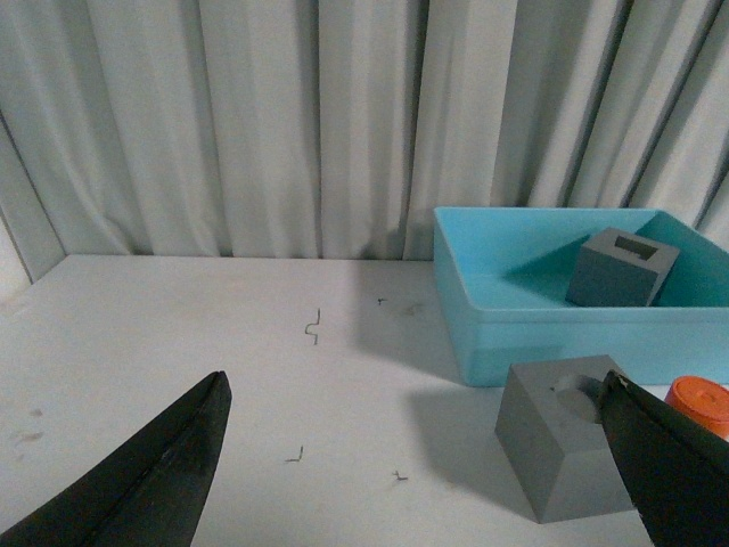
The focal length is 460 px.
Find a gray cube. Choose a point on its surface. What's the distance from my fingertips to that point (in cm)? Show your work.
Where the fingertips would meet: pixel (403, 376), depth ≈ 10.2 cm
Gray cube: pixel (550, 435), depth ≈ 31.2 cm
Forward = object depth - fingertip depth = 31.2 - 10.2 = 21.0 cm
Right of the fingertips ≈ 12.0 cm
Down from the fingertips ≈ 8.6 cm
Distance = sqrt(forward^2 + right^2 + down^2) = sqrt(21.0^2 + 12.0^2 + 8.6^2) = 25.7 cm
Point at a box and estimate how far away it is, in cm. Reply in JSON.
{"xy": [505, 261], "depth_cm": 63.8}
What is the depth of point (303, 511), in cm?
34.8
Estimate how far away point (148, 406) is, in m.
0.43
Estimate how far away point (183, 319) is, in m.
0.55
